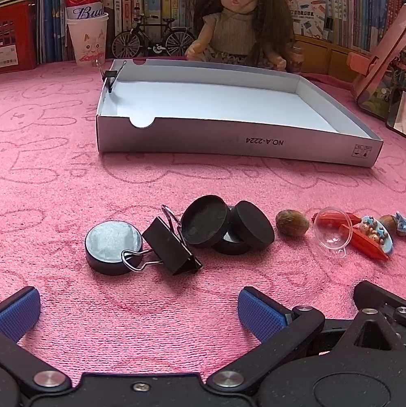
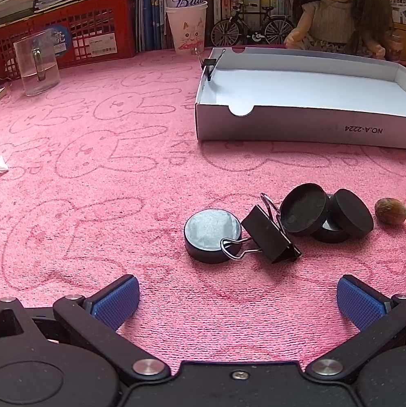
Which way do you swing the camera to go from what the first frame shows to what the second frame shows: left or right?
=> left
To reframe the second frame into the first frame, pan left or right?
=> right
